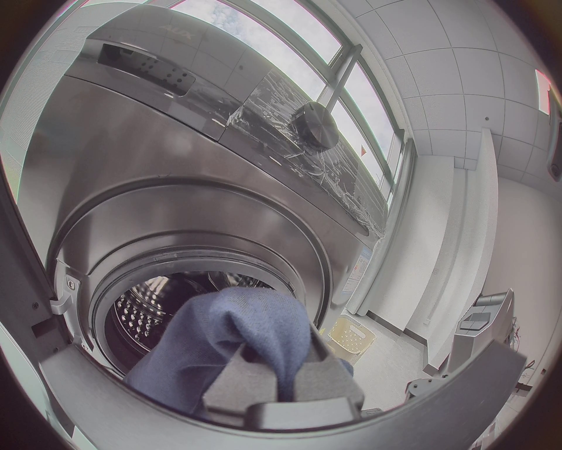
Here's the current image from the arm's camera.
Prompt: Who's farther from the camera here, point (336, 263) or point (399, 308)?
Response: point (399, 308)

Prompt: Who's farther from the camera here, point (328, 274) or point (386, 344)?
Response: point (386, 344)

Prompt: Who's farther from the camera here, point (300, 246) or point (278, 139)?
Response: point (300, 246)

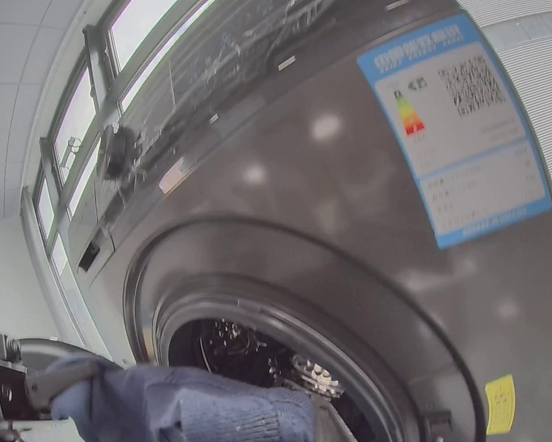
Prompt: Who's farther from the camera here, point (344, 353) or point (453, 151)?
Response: point (344, 353)

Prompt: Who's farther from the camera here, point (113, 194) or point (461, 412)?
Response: point (113, 194)

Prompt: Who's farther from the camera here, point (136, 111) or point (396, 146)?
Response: point (136, 111)

